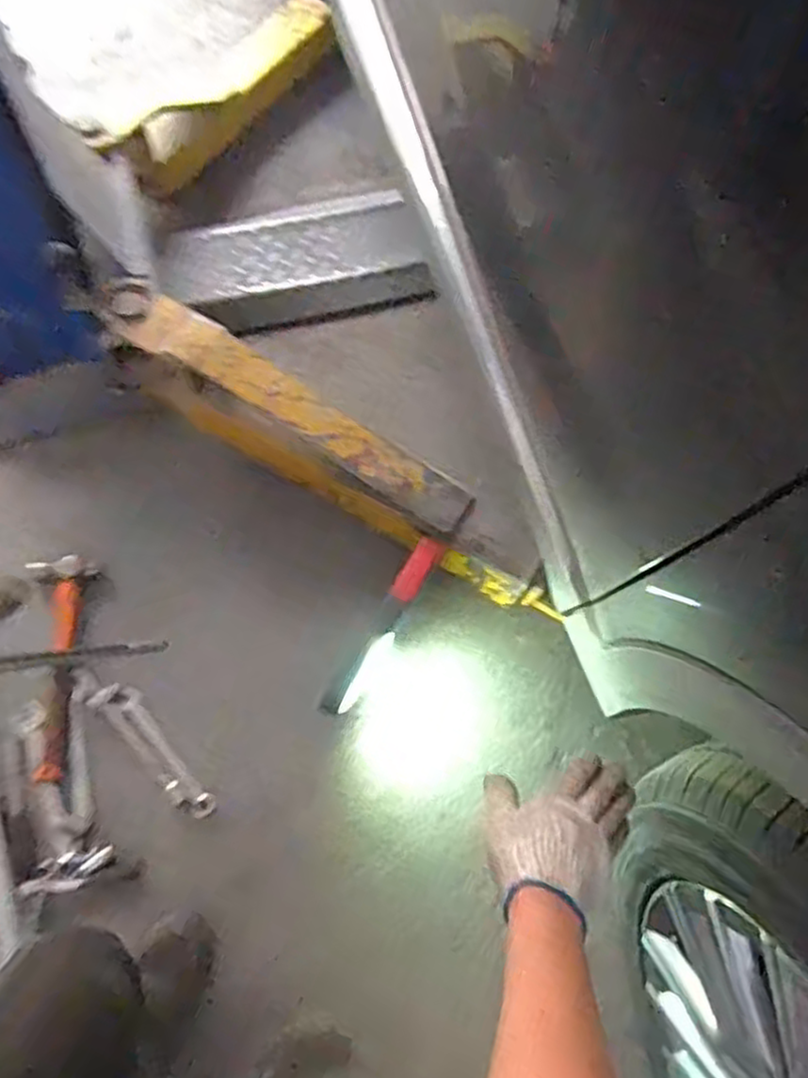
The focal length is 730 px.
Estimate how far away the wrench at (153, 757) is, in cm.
103.6
